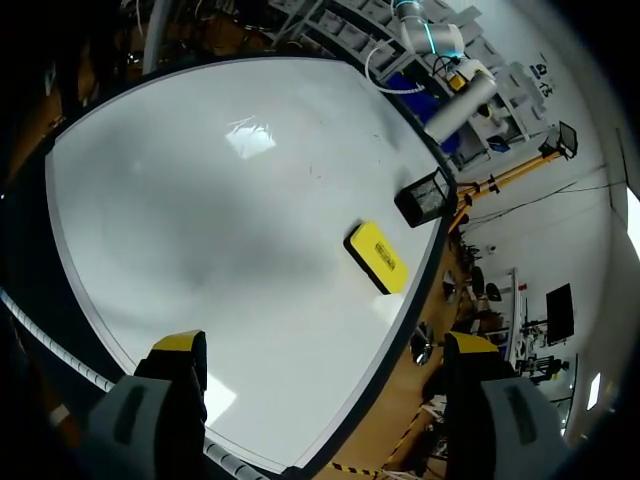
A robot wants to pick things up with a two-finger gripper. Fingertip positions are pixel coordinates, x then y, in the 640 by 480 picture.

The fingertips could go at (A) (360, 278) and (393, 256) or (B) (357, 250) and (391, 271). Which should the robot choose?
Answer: A

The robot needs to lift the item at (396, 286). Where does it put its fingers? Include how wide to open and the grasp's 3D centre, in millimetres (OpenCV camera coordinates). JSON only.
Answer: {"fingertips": [[355, 273], [364, 219]], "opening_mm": 88, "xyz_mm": [50, 0, 299]}

